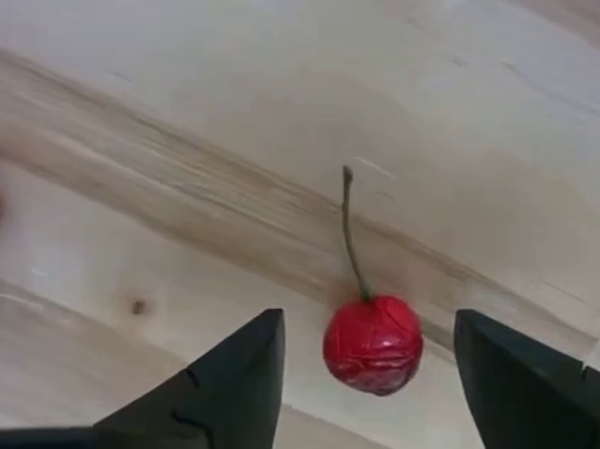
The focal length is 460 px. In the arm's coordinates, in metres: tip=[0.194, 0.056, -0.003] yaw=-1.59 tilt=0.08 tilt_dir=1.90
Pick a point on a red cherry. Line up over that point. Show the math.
Red cherry: at (373, 350)
Where the gripper would land: (384, 330)
Gap right in the image ~ -0.003 m
Gap up in the image ~ -0.001 m
Image right, in the arm's axes = (cos(yaw), sin(yaw)) = (cos(-1.59), sin(-1.59)) = (-0.019, -1.000)
Image up, in the arm's axes = (-sin(yaw), cos(yaw)) = (1.000, -0.019)
Move = gap right * image right + gap up * image up = -0.003 * (-0.019, -1.000) + (-0.001) * (1.000, -0.019) = (-0.001, 0.003) m
New position = tip + move = (0.194, 0.056) + (-0.001, 0.003) = (0.193, 0.059) m
Length of the move = sqrt((-0.001)**2 + 0.003**2) = 0.003 m
Lined up already (within 0.02 m)? 0.003 < 0.02, so yes
